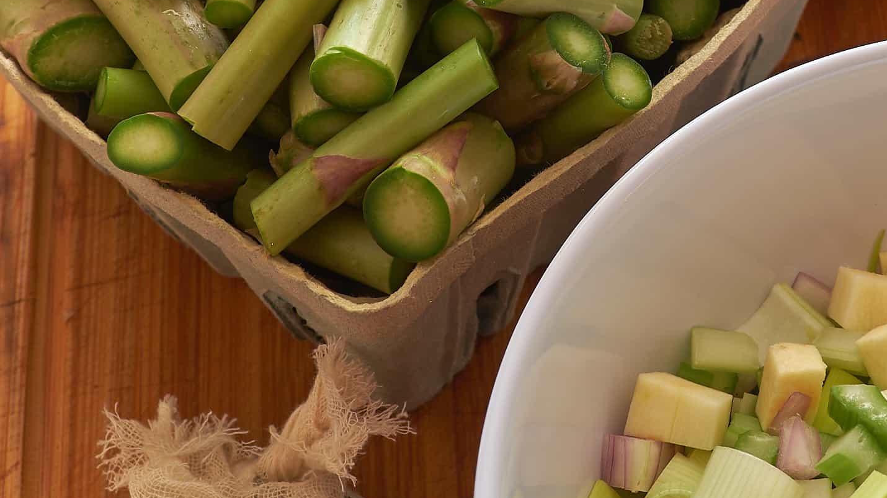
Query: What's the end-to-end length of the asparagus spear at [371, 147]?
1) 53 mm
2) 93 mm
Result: 1) 53 mm
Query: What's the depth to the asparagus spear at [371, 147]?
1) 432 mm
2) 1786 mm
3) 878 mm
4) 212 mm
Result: 1) 432 mm
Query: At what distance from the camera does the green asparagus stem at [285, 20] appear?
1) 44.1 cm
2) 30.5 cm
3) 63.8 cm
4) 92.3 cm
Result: 1) 44.1 cm
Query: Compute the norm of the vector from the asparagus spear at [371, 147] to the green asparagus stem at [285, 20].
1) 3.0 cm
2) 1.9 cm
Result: 1) 3.0 cm
